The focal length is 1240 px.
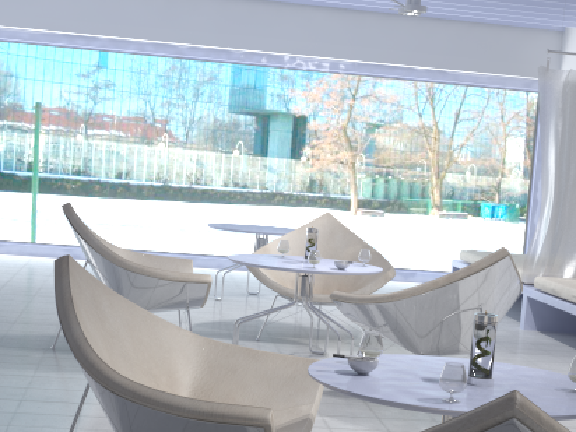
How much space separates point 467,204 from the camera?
1338 cm

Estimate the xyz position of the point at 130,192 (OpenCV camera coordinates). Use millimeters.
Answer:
(-1626, -241, 12974)

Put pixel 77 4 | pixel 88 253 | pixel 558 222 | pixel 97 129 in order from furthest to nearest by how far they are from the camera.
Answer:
pixel 97 129 → pixel 77 4 → pixel 558 222 → pixel 88 253

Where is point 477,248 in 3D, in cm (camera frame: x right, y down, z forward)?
(206, 35, 1342)

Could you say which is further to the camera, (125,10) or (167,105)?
(167,105)

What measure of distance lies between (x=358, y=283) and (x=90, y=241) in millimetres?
1999

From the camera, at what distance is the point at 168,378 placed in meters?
3.72

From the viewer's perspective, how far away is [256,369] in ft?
12.5

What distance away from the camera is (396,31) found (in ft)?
37.4

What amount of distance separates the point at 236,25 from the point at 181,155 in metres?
2.18

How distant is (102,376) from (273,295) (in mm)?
6564

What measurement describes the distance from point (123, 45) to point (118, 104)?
1.71 meters

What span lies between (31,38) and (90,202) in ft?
7.46

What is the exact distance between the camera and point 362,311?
18.9 feet

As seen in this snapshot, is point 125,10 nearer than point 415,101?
Yes

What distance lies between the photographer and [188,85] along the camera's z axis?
42.6ft

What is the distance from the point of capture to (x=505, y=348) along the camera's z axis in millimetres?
7711

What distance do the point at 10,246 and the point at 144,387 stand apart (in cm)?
846

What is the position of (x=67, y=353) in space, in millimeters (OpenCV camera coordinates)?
(-1120, 699, 6337)

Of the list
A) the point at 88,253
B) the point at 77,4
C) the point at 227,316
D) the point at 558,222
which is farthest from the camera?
the point at 77,4

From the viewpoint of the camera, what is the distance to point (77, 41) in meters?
11.2

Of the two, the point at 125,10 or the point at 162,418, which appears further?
the point at 125,10

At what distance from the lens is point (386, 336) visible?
5809 millimetres
